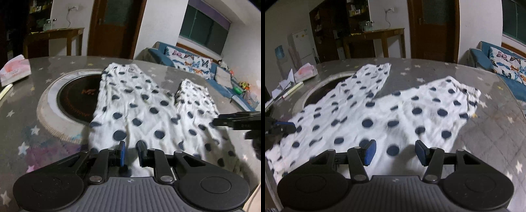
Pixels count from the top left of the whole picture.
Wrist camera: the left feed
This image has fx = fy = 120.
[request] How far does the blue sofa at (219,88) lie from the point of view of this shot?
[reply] 188.4 centimetres.
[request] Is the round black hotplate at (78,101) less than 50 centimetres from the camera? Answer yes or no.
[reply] Yes
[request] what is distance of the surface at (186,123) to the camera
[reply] Maybe 24.8 centimetres.
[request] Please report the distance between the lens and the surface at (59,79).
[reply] Maybe 31.5 centimetres.
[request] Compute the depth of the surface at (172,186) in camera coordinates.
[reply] Its depth is about 5.4 centimetres.
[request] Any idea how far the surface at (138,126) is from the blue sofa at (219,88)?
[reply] Approximately 246.3 centimetres.
